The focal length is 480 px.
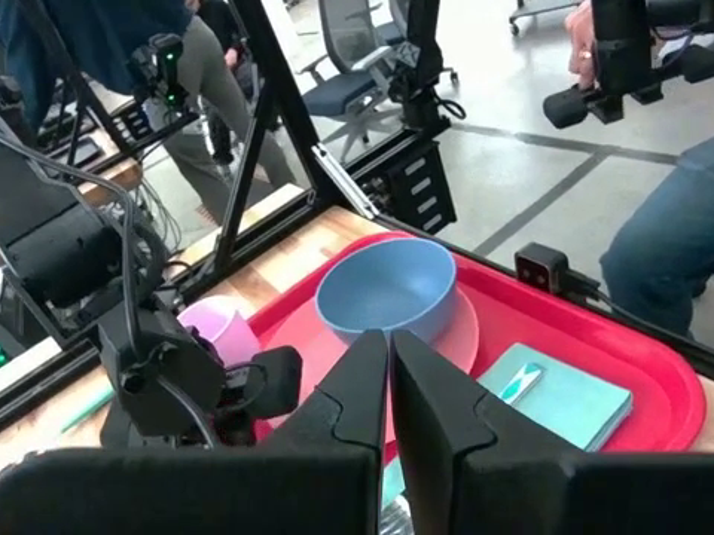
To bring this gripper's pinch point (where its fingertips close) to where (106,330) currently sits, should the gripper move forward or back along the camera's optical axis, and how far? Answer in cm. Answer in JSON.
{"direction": "forward", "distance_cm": 17.8}

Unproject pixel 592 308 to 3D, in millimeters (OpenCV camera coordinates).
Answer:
(223, 39, 458)

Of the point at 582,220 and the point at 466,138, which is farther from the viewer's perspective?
the point at 466,138

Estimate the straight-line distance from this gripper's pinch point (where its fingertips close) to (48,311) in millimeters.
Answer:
285

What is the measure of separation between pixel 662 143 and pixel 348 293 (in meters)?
2.032

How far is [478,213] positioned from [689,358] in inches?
69.14

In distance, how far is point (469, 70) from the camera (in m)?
3.452

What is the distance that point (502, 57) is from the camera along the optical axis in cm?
343.7

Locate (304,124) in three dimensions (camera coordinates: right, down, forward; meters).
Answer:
(-0.083, -0.224, 0.751)

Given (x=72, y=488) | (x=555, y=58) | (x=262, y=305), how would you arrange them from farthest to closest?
(x=555, y=58) > (x=262, y=305) > (x=72, y=488)

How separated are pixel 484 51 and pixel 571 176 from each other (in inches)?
80.58

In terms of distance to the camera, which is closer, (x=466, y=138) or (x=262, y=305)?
(x=262, y=305)

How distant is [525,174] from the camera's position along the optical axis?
2.214 metres

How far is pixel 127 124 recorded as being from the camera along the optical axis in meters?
1.807

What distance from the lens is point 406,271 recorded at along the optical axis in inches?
21.58

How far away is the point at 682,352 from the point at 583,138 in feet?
7.003

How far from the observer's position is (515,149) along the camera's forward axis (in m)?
2.410

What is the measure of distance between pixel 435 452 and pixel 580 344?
43.0 cm

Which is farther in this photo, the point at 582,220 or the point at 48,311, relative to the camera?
the point at 582,220

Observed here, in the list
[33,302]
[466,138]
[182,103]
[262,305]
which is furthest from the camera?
[466,138]

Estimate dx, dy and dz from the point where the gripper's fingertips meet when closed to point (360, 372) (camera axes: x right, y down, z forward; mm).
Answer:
(-8, -2, -28)

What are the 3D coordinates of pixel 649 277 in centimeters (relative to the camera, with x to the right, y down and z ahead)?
(65.2, 2.2, 107.9)

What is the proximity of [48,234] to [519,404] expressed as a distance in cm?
38.5

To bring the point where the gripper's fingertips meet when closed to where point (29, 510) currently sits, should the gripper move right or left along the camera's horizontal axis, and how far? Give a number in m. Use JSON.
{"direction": "left", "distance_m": 0.032}

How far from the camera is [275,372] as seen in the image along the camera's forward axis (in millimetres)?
389

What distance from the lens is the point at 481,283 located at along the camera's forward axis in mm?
540

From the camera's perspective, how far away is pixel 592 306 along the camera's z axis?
18.09 inches
